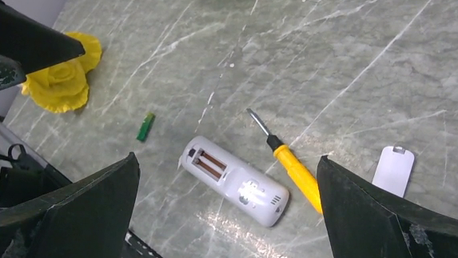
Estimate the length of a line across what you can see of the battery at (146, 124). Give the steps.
Physical size ≈ 4.2 cm
Edge pixels: (140, 140), (152, 113)
Size in the image = √((152 − 140)² + (140 − 113)²) = 30 px
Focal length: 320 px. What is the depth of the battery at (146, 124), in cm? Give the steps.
Distance from the camera = focal length × physical size ÷ size in the image = 320 × 4.2 ÷ 30 = 44.8 cm
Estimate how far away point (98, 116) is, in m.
0.52
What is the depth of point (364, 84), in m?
0.33
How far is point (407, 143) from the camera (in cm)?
29.0
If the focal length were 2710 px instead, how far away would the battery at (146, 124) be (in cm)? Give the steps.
Distance from the camera = focal length × physical size ÷ size in the image = 2710 × 4.2 ÷ 30 = 379.4 cm
